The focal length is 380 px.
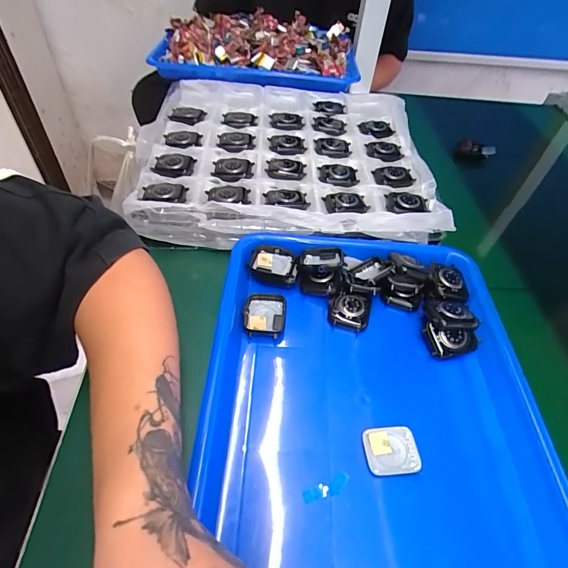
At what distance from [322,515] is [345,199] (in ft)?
0.97

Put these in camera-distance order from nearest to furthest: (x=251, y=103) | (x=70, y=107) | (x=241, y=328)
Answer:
1. (x=241, y=328)
2. (x=251, y=103)
3. (x=70, y=107)

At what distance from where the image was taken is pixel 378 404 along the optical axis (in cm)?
31.0

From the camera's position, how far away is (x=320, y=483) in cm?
26.5

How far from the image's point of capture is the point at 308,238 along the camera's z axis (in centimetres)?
39.2

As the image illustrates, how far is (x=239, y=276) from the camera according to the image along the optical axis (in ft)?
1.23

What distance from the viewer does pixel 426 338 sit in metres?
0.34

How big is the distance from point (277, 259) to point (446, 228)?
18.0cm

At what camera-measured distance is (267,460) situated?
0.27m

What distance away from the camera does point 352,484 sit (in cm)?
26.5

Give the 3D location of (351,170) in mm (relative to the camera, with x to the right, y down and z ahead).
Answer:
(83, -138, 460)

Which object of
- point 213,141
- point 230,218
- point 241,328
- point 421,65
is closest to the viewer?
point 241,328

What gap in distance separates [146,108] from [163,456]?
87.8cm

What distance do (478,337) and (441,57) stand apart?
1080 millimetres

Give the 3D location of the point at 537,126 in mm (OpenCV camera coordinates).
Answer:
(497, -309, 739)

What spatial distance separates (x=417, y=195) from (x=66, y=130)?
125.7 centimetres

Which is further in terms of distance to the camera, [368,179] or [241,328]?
[368,179]

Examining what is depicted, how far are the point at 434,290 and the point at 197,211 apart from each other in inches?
9.77

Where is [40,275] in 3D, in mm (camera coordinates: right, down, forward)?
(-161, -6, 249)

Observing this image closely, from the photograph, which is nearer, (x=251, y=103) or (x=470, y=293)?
(x=470, y=293)

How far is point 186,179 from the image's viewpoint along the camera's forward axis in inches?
16.70

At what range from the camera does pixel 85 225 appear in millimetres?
268

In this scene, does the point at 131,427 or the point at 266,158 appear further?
the point at 266,158
